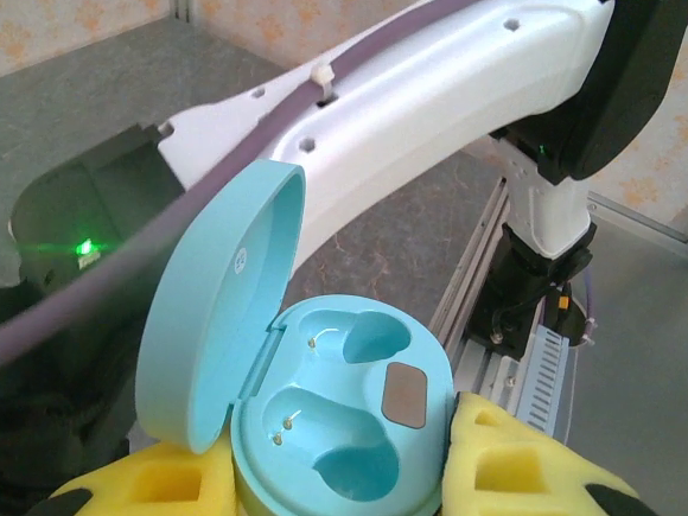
### When you look at this picture and think about how far things are from the camera, which would you say is nearer, the open teal charging case at pixel 354,441 or the spot at pixel 63,133? Tell me briefly.
The open teal charging case at pixel 354,441 is nearer the lens.

### When you look at this picture and think about how far things are from the camera, which would you say is nearer, the spot at pixel 586,26 or the spot at pixel 414,462? Tell me briefly.
The spot at pixel 414,462 is nearer the lens.

### When you look at this picture and think about how far things are from the camera, which would you say is nearer, the spot at pixel 383,59 or the spot at pixel 292,384? Tell me briefly.
The spot at pixel 292,384 is nearer the lens.

